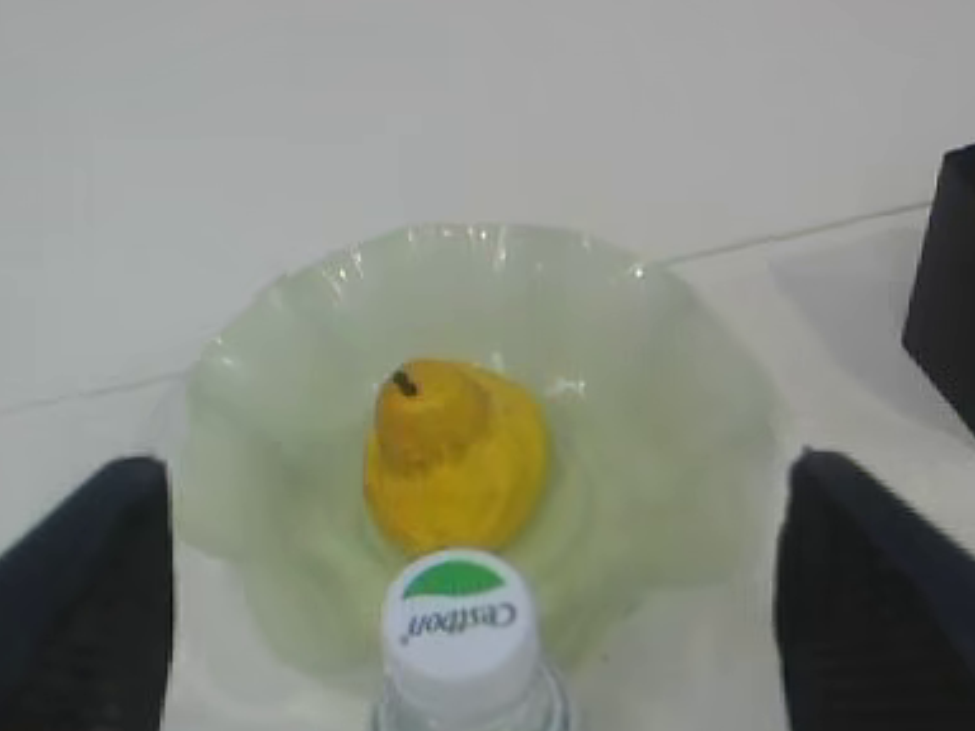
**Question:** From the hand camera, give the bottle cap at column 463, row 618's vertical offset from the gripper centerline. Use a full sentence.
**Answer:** Aligning the fingers with the bottle cap at column 463, row 618, as seen in the wrist camera, takes a vertical move of 94 mm down.

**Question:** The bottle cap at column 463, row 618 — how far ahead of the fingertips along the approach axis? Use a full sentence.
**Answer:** The approach depth from the fingertips to the bottle cap at column 463, row 618 is about 105 mm.

